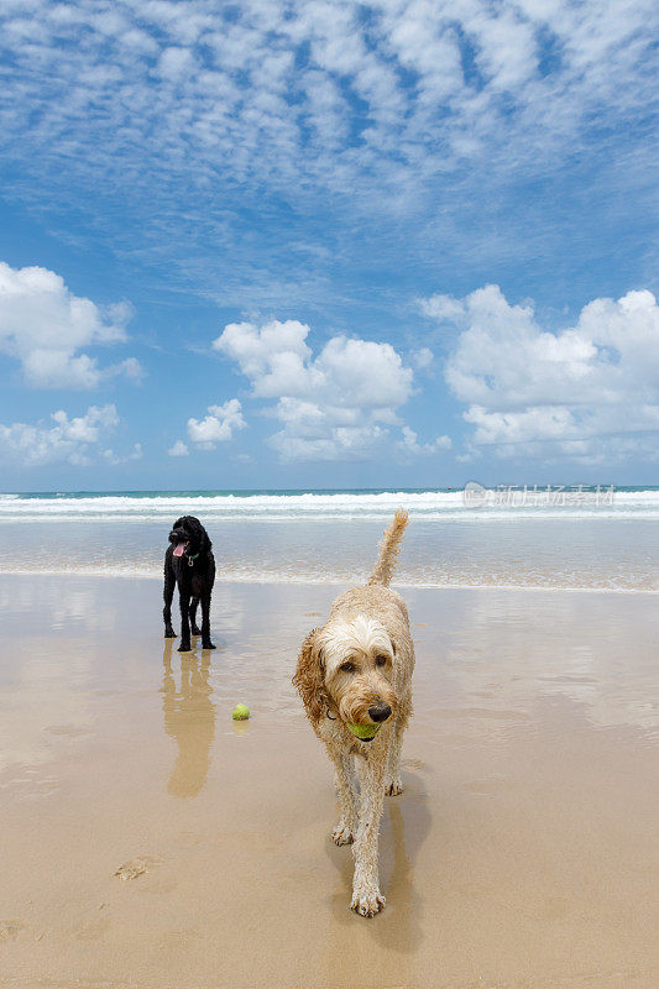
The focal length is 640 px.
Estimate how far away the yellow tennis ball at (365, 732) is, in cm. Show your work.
Endpoints: (347, 728), (378, 731)
Real span ≈ 14.3 cm
Span in pixels = √((378 − 347)² + (731 − 728)²) = 31 px
Distance = focal length × real span / span in pixels = 640 × 14.3 / 31 = 295.2 cm
